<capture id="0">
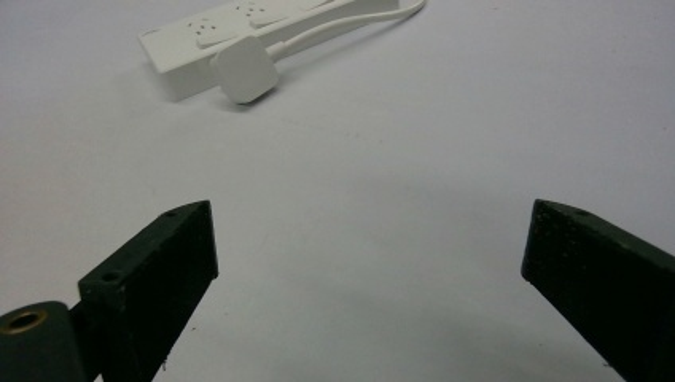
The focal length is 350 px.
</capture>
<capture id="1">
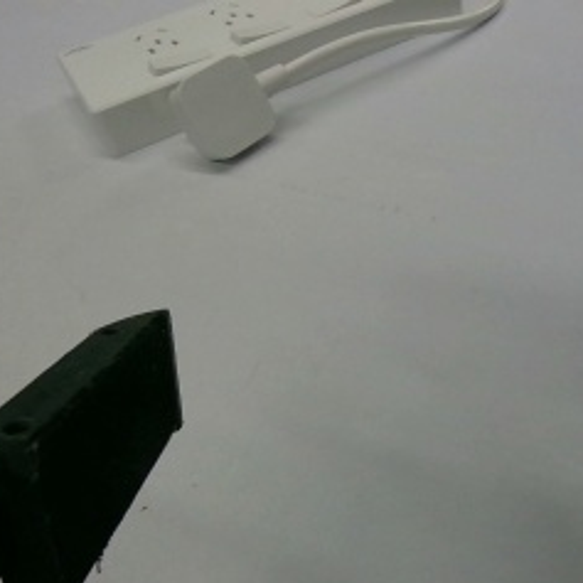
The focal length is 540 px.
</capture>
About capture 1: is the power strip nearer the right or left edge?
left

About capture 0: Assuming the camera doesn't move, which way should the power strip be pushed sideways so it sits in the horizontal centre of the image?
right

